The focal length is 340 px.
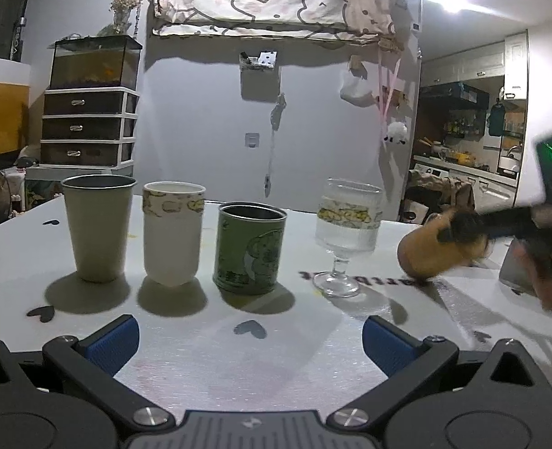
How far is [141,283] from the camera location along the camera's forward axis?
329 millimetres

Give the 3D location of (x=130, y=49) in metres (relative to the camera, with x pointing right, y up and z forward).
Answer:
(-0.511, 0.641, 1.025)

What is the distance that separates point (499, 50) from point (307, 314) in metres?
2.711

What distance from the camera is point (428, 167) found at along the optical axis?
2.965 m

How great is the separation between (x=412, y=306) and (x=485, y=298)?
0.472ft

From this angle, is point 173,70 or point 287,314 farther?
point 173,70

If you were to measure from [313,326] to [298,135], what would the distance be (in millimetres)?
1068

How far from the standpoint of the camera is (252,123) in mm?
1251

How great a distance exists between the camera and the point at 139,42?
3.667 ft

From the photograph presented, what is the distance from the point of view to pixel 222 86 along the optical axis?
120.0cm

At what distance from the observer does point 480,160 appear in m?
2.719

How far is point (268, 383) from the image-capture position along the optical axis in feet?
0.714

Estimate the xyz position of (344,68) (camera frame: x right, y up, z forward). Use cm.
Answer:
(27.6, 60.8, 121.2)

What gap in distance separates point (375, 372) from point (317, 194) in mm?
1126

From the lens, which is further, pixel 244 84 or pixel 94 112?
pixel 244 84

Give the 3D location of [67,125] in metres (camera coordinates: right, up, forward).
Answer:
(-0.708, 0.352, 0.972)

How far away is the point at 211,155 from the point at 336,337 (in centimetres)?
109.2

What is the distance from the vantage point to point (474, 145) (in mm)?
2839

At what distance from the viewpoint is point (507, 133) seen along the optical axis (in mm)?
1889

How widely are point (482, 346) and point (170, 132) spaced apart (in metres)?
1.228

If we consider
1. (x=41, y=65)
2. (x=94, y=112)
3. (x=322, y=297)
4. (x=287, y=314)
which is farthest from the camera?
(x=41, y=65)

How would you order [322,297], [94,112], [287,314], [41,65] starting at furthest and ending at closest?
[41,65] → [94,112] → [322,297] → [287,314]

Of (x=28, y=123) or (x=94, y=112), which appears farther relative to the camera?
(x=28, y=123)
